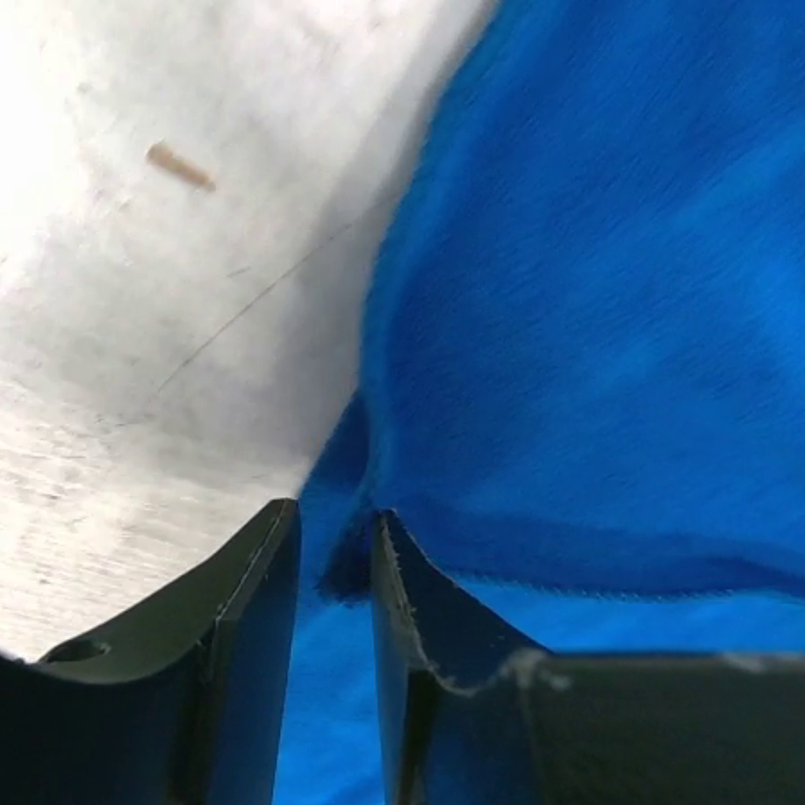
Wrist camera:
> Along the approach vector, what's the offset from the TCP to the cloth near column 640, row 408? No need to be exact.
3 centimetres in the pointing direction.
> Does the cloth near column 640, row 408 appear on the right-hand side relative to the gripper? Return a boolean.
True
